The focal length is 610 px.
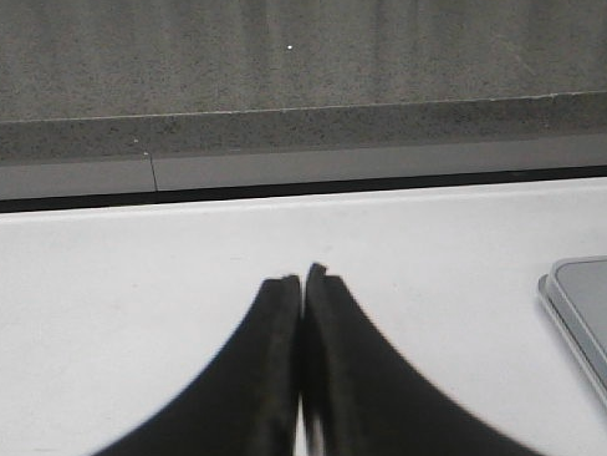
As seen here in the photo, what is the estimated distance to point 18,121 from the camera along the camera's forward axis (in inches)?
20.97

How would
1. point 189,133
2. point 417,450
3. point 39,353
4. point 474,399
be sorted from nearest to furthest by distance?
1. point 417,450
2. point 474,399
3. point 39,353
4. point 189,133

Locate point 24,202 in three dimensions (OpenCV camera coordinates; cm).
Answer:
(-26.9, -2.5, 59.1)

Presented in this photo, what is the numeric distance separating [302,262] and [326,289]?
408mm

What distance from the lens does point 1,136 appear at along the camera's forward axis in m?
0.538

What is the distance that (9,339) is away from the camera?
0.458 m

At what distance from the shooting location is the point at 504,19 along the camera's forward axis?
0.733m

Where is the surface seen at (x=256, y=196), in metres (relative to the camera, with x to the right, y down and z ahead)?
(-0.046, -0.032, 0.605)

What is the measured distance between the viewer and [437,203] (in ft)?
1.931

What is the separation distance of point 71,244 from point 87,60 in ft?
0.720

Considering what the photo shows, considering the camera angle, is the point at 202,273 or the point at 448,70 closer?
the point at 202,273

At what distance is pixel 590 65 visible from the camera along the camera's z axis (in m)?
0.610

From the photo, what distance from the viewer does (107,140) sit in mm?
549

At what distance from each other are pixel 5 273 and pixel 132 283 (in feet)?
0.363

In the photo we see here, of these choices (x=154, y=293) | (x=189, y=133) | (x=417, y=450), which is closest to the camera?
(x=417, y=450)

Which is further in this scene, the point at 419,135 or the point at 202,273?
the point at 419,135

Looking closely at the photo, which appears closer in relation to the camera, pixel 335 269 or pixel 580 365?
pixel 580 365

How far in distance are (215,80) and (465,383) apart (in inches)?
14.37

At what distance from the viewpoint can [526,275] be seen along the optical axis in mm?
504

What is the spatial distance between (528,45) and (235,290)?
424 millimetres

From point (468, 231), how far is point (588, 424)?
20.0 centimetres

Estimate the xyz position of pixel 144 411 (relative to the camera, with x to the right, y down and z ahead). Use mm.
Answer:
(-102, 117, 406)

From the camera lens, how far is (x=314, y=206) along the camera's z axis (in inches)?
23.19
